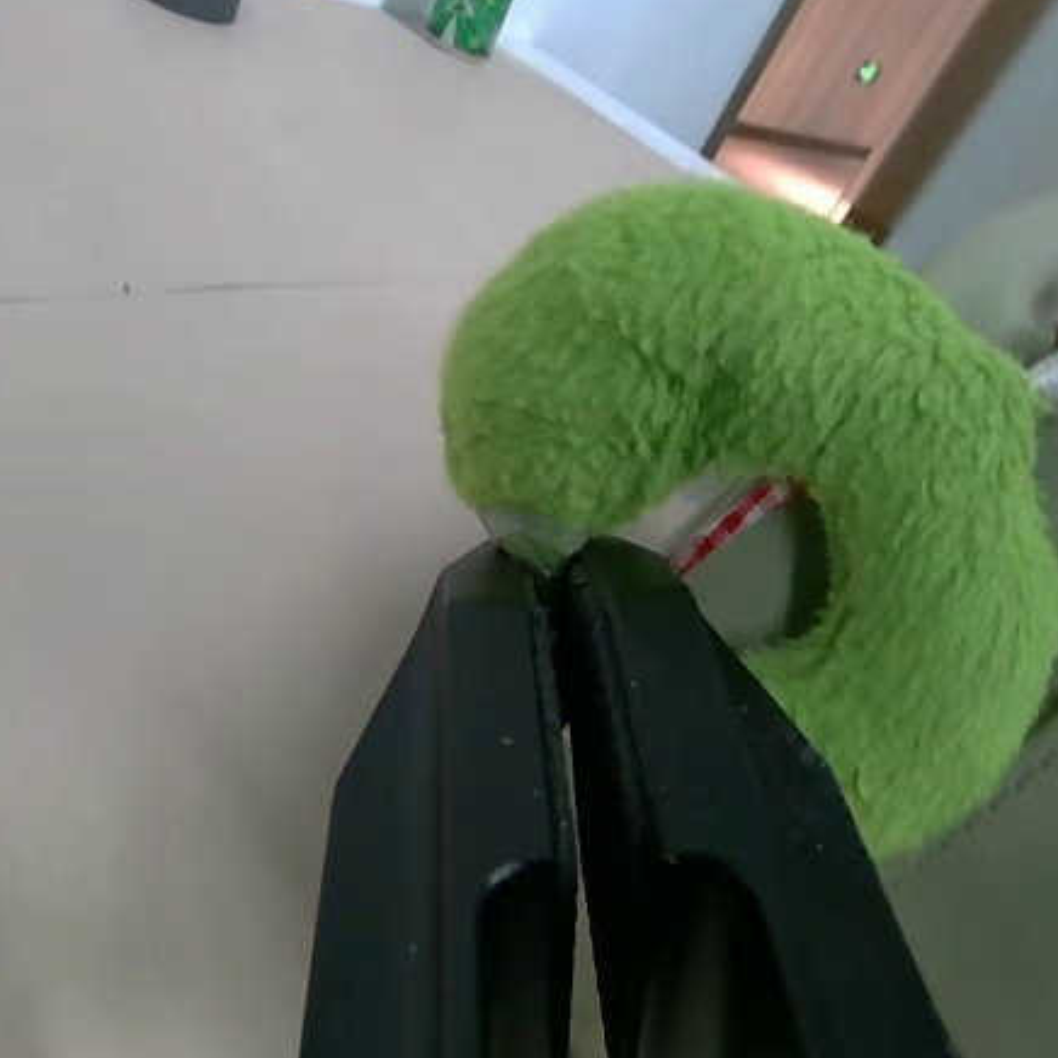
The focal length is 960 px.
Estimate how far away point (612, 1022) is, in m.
0.066
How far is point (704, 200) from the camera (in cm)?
8.3
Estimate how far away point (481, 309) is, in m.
0.088
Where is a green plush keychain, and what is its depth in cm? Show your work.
Location: (690, 331)
Opposite edges: (521, 250), (1042, 690)
Apparent span = sqrt((1042 - 521)^2 + (690 - 250)^2) = 682 px
True span ≈ 6.4 cm
Distance from the camera = focal length * true span / apparent span = 960 * 6.4 / 682 = 9.0 cm
